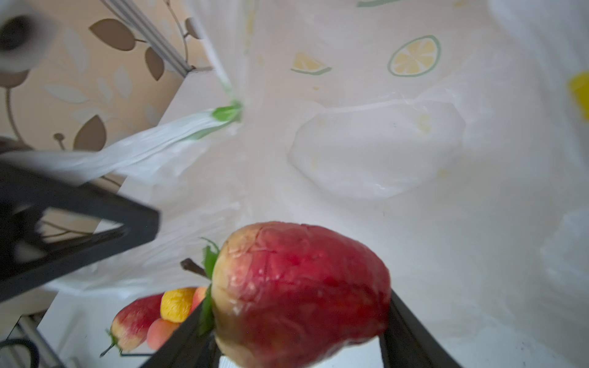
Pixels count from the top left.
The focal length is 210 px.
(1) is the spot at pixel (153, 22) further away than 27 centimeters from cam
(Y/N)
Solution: Y
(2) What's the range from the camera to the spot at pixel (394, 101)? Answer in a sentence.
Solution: It's roughly 35.7 centimeters from the lens.
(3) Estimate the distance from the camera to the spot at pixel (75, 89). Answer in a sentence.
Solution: It's about 51.1 centimeters away.
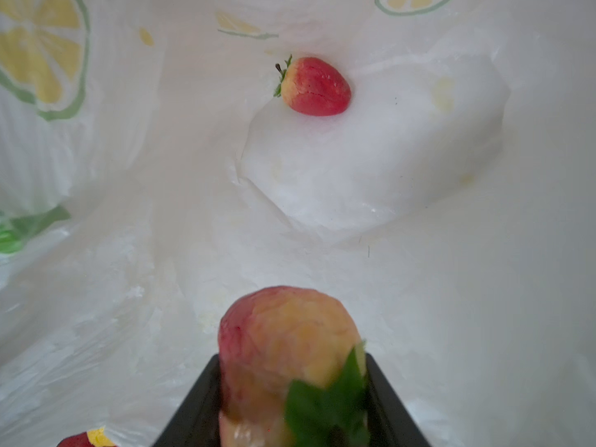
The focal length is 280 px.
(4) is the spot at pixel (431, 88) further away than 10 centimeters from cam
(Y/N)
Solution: Y
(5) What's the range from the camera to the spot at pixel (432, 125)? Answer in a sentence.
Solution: It's roughly 25.1 centimeters from the lens.
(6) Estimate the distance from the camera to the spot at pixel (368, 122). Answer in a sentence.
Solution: It's about 27.8 centimeters away.
